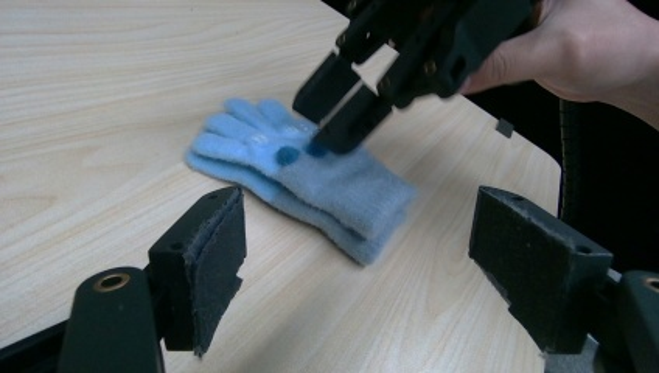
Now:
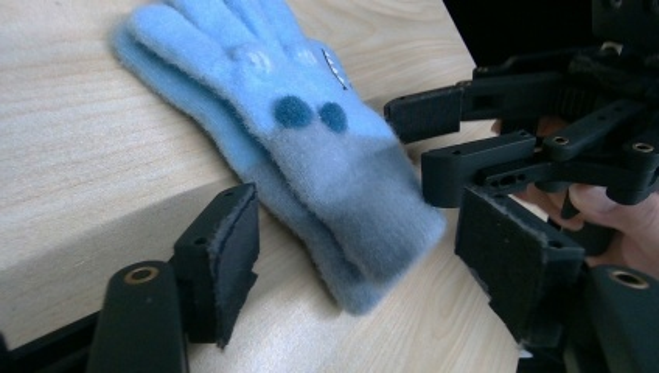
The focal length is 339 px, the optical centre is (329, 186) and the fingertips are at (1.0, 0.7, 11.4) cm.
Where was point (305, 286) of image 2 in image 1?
[333, 256]
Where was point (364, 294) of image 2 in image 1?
[367, 247]
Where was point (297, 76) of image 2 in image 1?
[285, 137]
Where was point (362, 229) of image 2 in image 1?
[346, 205]
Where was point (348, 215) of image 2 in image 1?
[335, 200]
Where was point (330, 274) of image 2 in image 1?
[342, 242]
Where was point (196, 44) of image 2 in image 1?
[226, 144]
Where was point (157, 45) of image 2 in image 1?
[207, 152]
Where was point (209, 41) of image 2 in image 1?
[232, 140]
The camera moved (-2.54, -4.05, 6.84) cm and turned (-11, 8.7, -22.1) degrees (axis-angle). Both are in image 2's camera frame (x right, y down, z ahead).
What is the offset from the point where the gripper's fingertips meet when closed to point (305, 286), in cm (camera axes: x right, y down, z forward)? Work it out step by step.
In image 1: (333, 256)
Lens distortion: small
With the camera's turn undone = (333, 256) rotated by (11, -8.7, 22.1) degrees = (269, 178)
Shift in y = 178 − 286 = -108 px
Pixels from centre = 178 − 186 = -8 px
Depth = (focal length × move down − pixels from centre × move ahead) / shift = (339 × (-4.05) − (-8) × 6.84) / (-108) = (-1372.95 − (-54.72)) / (-108) = -1318.23 / (-108) = 12.2 cm
Right of the camera = (x − centre x) × depth / focal length = (305 − 329) × 12.2 / 339 = -0.9 cm
Down from the camera = (y − centre y) × depth / focal length = (286 − 186) × 12.2 / 339 = 3.6 cm
From the fingertips = (right, down, depth) − fingertips = (-0.9, 3.6, 12.2) − (1.0, 0.7, 11.4) = (-1.9, 2.9, 0.8) cm
Is that point where the fingertips would close? no
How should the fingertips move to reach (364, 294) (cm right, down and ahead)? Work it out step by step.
In image 1: (367, 247)
Lens distortion: small
With the camera's turn undone = (367, 247) rotated by (11, -8.7, 22.1) degrees = (303, 183)
Shift in y = 183 − 294 = -111 px
Pixels from centre = 183 − 186 = -3 px
Depth = (focal length × move down − pixels from centre × move ahead) / shift = (339 × (-4.05) − (-3) × 6.84) / (-111) = (-1372.95 − (-20.52)) / (-111) = -1352.43 / (-111) = 12.2 cm
Right of the camera = (x − centre x) × depth / focal length = (364 − 329) × 12.2 / 339 = 1.3 cm
Down from the camera = (y − centre y) × depth / focal length = (294 − 186) × 12.2 / 339 = 3.9 cm
From the fingertips = (right, down, depth) − fingertips = (1.3, 3.9, 12.2) − (1.0, 0.7, 11.4) = (0.3, 3.2, 0.8) cm
Is that point where the fingertips would close? no
